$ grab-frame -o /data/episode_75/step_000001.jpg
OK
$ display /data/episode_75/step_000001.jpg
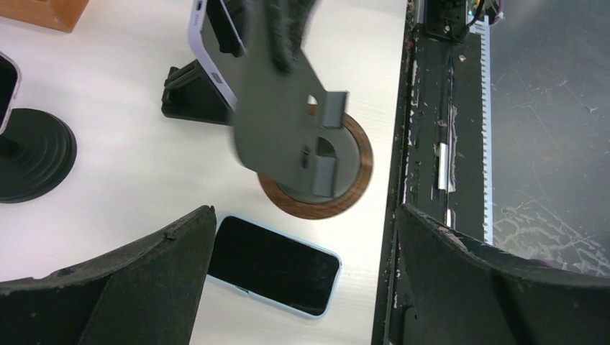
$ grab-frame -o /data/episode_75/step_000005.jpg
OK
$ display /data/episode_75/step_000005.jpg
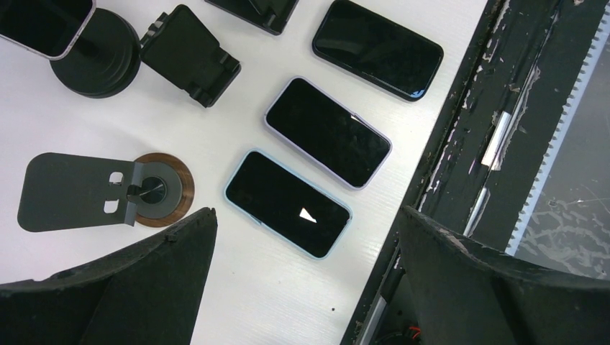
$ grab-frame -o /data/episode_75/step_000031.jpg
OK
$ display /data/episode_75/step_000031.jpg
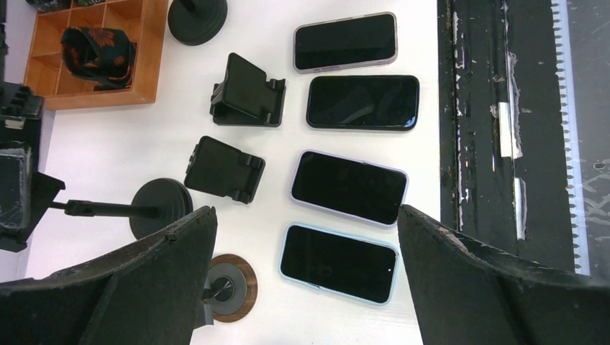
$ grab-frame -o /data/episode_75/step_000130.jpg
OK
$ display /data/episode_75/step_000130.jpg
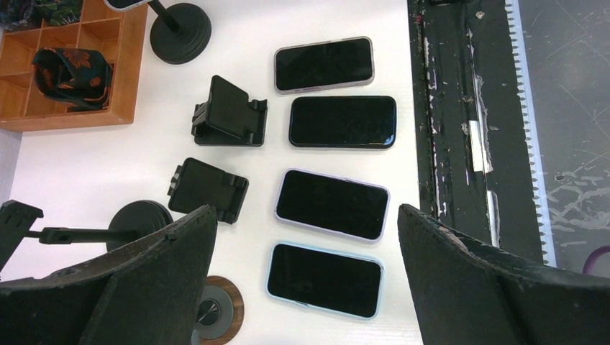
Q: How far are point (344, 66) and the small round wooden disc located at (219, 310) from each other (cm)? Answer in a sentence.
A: I'd say 39.1 cm.
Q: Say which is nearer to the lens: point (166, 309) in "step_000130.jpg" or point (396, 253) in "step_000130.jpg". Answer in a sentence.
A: Point (166, 309) in "step_000130.jpg" is nearer.
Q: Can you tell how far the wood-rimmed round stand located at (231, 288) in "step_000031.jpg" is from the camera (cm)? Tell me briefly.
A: 43.2 cm.
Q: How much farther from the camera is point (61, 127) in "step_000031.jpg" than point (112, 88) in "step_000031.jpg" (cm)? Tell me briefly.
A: 8.8 cm, approximately.
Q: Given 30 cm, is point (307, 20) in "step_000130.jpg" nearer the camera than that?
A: No.
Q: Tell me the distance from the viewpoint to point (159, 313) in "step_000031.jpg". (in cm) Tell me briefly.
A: About 9.1 cm from the camera.
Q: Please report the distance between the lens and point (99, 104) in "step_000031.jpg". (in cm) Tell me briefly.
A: Approximately 56.4 cm.
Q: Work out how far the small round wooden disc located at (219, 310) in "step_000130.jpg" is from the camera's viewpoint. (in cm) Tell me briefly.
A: 42.4 cm.
